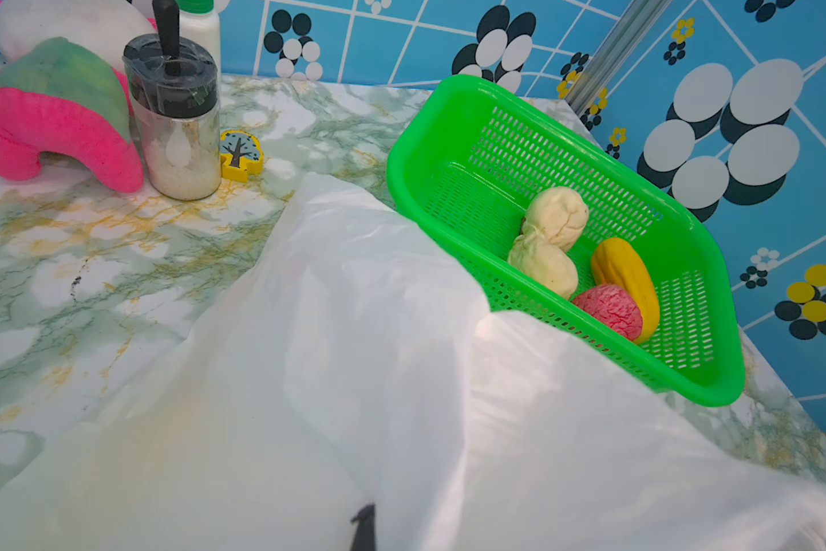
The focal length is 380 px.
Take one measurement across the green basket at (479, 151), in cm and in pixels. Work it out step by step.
True span ≈ 37.8 cm
Edge pixels: (401, 136), (742, 356)
Span in pixels = √((742 - 401)² + (356 - 136)²) = 406 px
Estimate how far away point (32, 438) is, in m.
0.25
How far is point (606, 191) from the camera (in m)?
0.49
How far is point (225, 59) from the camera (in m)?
0.49
